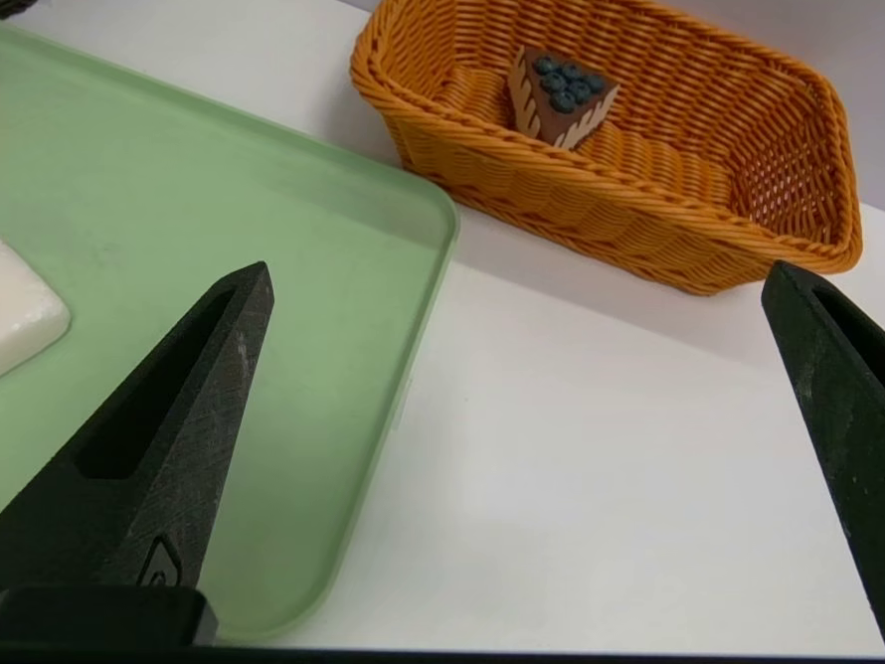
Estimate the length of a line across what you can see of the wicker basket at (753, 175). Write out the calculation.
True size ≈ 29.1 cm
Edge pixels: (368, 24), (859, 226)
Size in the image = √((859 - 368)² + (226 - 24)²) = 531 px
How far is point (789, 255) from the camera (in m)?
0.33
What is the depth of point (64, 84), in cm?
38.5
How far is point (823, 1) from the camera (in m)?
0.41
